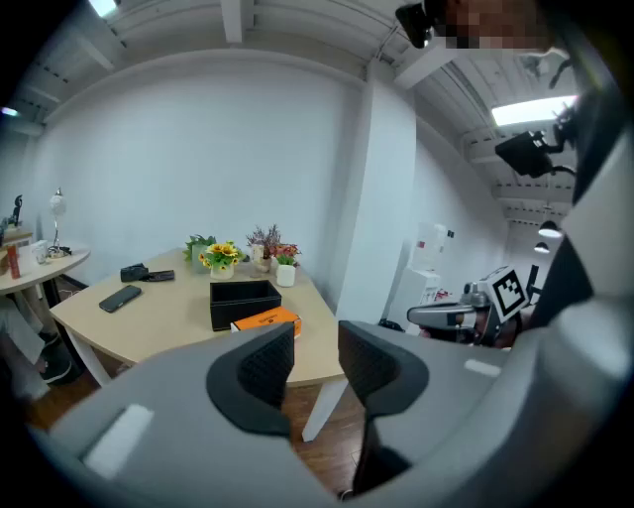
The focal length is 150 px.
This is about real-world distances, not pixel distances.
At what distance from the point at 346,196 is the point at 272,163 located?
0.67 m

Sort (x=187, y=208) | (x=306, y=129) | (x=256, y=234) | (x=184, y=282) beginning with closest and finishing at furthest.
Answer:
1. (x=184, y=282)
2. (x=256, y=234)
3. (x=187, y=208)
4. (x=306, y=129)

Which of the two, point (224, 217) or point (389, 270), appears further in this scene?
point (389, 270)

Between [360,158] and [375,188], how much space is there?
0.984 feet

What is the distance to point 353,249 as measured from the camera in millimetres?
1108

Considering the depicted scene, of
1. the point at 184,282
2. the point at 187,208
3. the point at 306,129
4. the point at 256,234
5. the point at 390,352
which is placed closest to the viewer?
the point at 390,352

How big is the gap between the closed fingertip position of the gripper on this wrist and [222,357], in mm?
76

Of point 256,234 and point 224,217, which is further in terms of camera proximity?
point 224,217

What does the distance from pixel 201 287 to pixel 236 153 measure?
1027 millimetres

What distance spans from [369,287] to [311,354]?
980 mm

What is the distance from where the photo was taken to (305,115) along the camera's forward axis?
1.03 m

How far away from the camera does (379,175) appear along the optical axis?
1059mm

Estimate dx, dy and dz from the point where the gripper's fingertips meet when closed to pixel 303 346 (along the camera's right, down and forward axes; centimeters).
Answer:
(-4.5, 20.7, 26.0)

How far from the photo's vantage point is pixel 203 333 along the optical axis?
12.42 inches

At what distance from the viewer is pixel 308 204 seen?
1.21 metres

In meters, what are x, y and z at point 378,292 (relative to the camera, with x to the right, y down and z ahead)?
(0.553, 0.360, 1.256)

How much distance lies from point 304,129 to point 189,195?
108.8 centimetres

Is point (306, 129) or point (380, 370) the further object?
point (306, 129)

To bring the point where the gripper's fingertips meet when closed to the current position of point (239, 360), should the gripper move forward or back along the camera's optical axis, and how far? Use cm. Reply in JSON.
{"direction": "back", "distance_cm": 5.4}

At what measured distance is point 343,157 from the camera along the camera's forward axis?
3.969ft

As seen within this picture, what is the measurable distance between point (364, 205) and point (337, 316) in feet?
3.00

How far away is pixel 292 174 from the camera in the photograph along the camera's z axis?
3.675ft

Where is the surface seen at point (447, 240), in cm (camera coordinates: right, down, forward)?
(192.6, -16.8, 179.8)

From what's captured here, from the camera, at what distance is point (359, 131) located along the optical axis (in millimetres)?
1127

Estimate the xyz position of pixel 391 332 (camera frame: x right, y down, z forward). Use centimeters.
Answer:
(4.8, 5.2, 8.3)

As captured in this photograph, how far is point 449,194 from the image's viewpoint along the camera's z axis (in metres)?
1.68

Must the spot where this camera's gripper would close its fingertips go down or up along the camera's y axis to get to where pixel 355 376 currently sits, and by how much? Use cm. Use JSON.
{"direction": "down", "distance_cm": 3.8}
